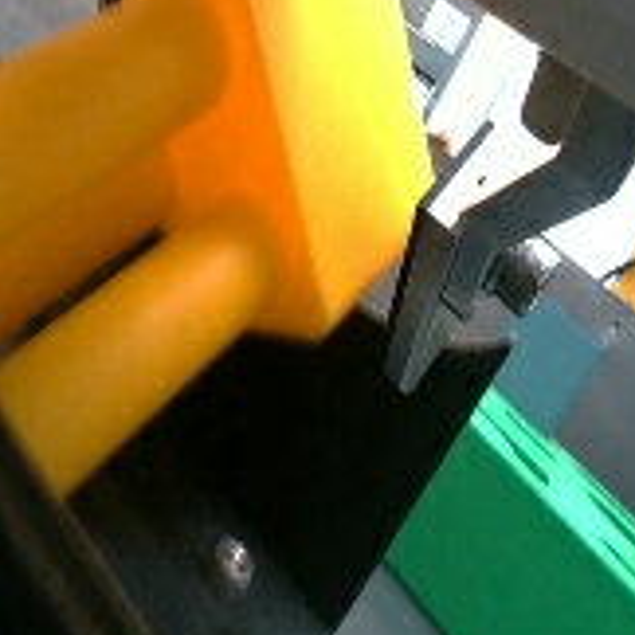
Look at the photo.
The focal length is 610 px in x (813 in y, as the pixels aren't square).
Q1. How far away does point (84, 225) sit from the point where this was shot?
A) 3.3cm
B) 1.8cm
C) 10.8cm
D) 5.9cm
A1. C) 10.8cm

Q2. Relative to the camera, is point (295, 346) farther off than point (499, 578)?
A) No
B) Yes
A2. A) No

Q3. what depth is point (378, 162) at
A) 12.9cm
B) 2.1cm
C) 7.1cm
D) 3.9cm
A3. A) 12.9cm

